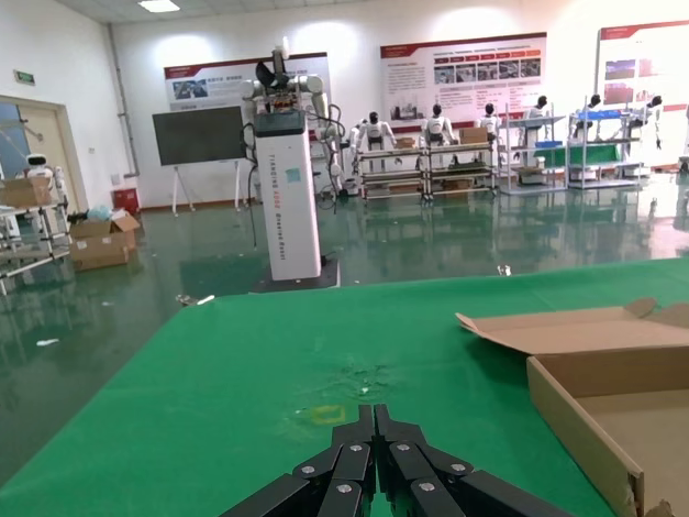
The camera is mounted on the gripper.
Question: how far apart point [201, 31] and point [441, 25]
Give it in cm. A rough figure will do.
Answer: I get 355 cm.

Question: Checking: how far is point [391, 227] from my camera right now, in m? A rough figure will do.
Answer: Close to 4.56 m.

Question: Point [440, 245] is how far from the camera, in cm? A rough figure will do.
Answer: Around 385 cm.

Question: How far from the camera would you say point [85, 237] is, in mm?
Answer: Close to 4382 mm.

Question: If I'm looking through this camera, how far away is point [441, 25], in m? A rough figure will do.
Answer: The camera is 6.26 m from point [441, 25].

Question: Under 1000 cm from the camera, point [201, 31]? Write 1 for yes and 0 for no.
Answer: 1

